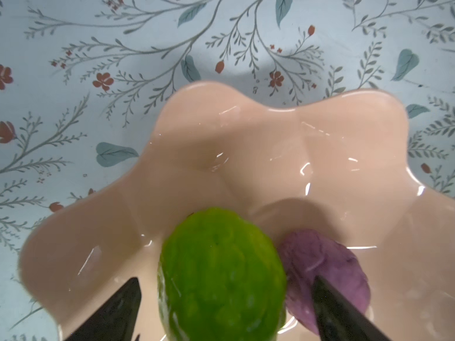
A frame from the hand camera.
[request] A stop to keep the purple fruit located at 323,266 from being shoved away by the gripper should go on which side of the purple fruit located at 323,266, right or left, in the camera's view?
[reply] right
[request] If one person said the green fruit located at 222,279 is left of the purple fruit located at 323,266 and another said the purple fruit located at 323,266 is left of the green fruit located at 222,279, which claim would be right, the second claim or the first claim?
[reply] the first claim
